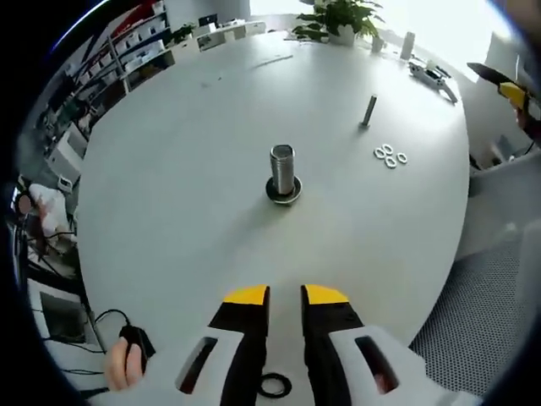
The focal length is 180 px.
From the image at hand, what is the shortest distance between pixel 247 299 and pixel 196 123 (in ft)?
0.994

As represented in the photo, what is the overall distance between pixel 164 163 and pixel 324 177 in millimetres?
238

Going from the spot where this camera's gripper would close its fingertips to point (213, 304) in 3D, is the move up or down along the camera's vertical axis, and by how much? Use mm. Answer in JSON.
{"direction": "down", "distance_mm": 46}

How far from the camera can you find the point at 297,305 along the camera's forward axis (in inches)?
5.74

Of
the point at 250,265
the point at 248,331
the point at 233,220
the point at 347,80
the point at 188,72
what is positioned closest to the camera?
the point at 248,331

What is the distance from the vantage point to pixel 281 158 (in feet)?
0.436

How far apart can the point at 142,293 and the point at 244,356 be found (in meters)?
0.187

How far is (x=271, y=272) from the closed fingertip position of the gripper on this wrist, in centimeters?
3.9

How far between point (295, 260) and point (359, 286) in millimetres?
70

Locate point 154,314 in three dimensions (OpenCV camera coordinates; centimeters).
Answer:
(-14.7, 12.3, 13.4)

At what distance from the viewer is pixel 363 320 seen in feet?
0.442

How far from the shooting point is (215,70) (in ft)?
1.316

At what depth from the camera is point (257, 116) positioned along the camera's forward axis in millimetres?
266

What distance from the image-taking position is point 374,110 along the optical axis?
27.8 cm

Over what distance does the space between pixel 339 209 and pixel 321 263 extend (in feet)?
0.204

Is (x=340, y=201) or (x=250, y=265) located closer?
(x=250, y=265)

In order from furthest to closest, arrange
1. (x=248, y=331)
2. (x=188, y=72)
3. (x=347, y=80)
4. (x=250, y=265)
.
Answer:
1. (x=188, y=72)
2. (x=347, y=80)
3. (x=250, y=265)
4. (x=248, y=331)

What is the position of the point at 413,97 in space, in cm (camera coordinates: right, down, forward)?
(36.9, -30.7, 33.3)

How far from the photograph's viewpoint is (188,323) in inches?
5.28

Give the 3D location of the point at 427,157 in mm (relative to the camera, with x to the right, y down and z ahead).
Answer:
(249, -83, 226)

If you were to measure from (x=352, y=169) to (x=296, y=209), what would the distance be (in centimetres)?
9.3

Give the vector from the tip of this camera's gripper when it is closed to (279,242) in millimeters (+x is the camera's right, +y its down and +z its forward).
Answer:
(-2, -15, 50)

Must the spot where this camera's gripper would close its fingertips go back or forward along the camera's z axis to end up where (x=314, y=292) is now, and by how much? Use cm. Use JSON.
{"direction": "back", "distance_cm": 2.6}

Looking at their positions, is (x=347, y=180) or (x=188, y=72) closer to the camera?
(x=347, y=180)

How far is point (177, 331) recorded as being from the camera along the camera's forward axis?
12.8 centimetres

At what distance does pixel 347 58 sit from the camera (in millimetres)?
444

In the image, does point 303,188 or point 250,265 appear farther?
point 303,188
